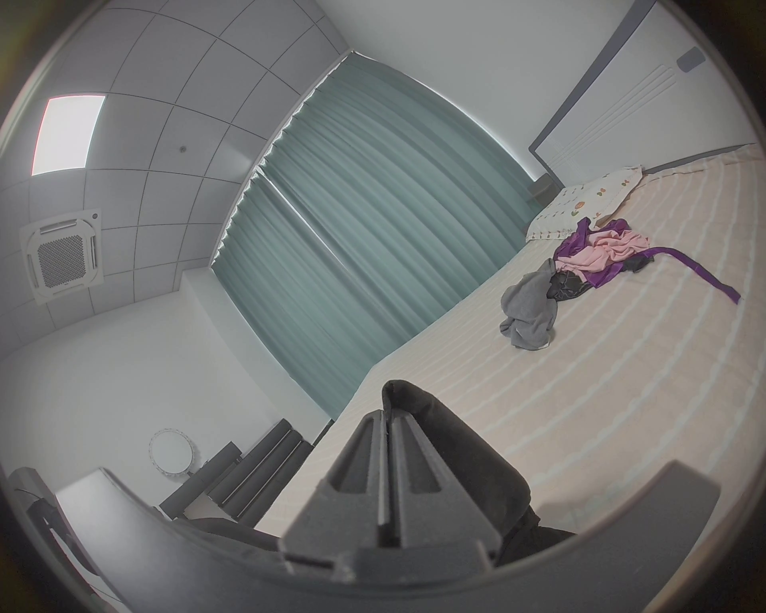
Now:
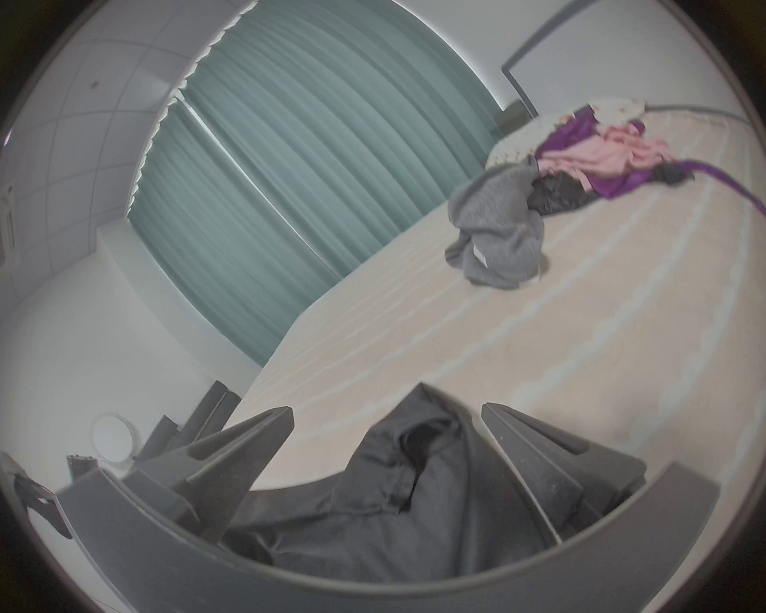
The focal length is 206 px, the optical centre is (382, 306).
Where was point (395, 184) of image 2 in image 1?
[452, 256]
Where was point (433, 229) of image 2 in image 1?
[488, 302]
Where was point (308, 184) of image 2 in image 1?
[379, 258]
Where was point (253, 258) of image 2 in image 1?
[329, 315]
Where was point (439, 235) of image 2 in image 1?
[494, 309]
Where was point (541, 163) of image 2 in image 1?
[557, 263]
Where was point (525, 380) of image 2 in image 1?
[536, 390]
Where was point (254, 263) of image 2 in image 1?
[330, 320]
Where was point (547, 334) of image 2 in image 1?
[547, 371]
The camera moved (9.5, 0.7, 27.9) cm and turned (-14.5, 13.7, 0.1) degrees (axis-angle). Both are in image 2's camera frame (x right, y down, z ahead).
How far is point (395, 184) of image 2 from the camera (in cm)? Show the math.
In image 1: (452, 256)
Lens distortion: too large to triangulate
Estimated depth ≈ 127.2 cm
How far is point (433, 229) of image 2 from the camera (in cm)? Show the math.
In image 1: (488, 302)
Lens distortion: too large to triangulate
Estimated depth ≈ 70.1 cm
